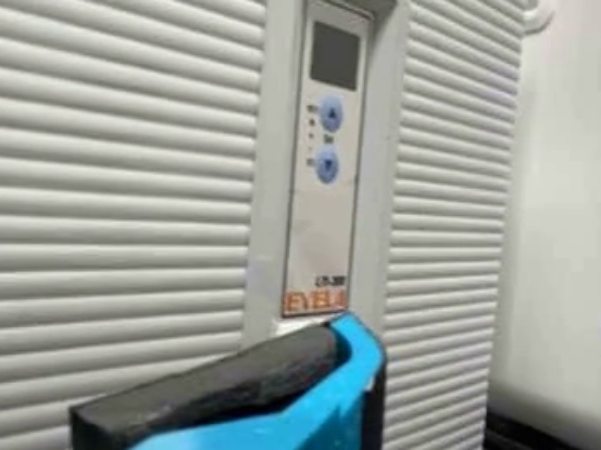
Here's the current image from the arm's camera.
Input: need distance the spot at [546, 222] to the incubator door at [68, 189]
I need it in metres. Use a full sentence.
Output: The actual distance between the spot at [546, 222] and the incubator door at [68, 189] is close to 0.350 metres.
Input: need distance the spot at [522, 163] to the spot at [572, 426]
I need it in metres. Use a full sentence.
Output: The actual distance between the spot at [522, 163] and the spot at [572, 426] is close to 0.166 metres.
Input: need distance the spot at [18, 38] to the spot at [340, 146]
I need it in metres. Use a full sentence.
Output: The actual distance between the spot at [18, 38] and the spot at [340, 146] is close to 0.137 metres.
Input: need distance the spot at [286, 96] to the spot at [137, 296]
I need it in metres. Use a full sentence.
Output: The actual distance between the spot at [286, 96] and the spot at [137, 296] is close to 0.091 metres.
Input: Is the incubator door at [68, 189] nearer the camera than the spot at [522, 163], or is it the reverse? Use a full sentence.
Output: In this photo, of the incubator door at [68, 189] and the spot at [522, 163], the one closer to the camera is the incubator door at [68, 189].
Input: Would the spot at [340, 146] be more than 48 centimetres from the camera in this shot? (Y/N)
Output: N
